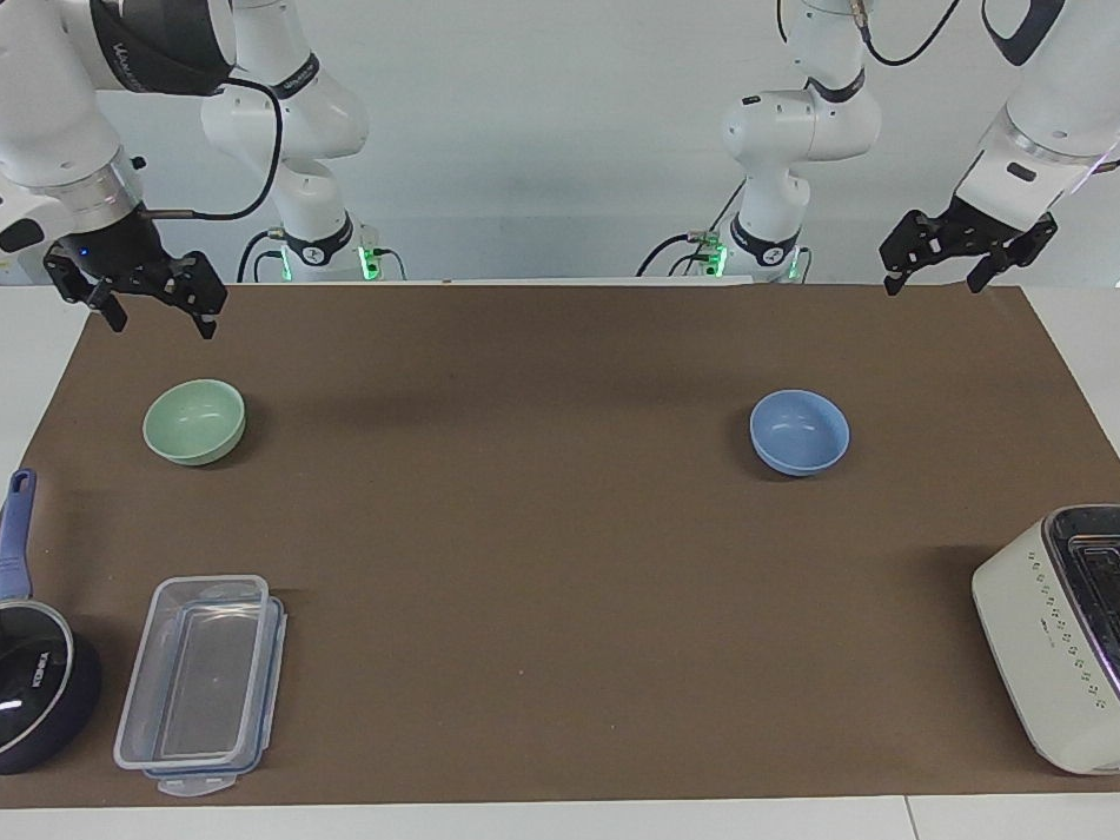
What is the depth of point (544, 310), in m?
1.215
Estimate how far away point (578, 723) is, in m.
0.833
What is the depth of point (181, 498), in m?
0.993
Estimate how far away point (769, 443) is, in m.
1.056
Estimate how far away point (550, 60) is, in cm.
155.7
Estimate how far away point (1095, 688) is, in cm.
72.2
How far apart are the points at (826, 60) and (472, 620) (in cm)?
91.6
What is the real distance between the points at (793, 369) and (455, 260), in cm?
114.4
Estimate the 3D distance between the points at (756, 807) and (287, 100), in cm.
110.6
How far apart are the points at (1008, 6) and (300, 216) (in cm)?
101.3
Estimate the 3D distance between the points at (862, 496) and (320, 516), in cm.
75.2
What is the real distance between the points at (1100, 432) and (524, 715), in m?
0.959
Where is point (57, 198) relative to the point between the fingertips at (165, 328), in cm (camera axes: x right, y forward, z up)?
2.1, -19.5, 7.2
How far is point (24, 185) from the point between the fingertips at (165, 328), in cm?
22.0
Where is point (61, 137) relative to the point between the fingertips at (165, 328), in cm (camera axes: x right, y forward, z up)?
4.3, -22.4, 10.7
